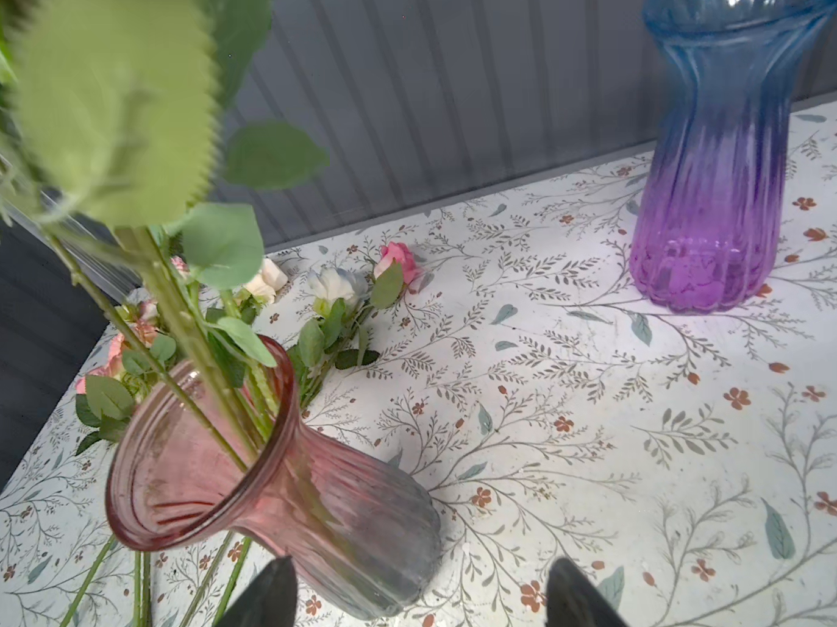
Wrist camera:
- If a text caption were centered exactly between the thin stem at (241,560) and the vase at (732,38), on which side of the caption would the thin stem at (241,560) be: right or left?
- left
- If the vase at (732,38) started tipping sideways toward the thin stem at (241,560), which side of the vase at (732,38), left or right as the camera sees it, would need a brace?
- left
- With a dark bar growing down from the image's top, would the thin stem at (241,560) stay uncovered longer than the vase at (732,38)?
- yes
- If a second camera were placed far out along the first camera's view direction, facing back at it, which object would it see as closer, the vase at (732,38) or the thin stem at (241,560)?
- the thin stem
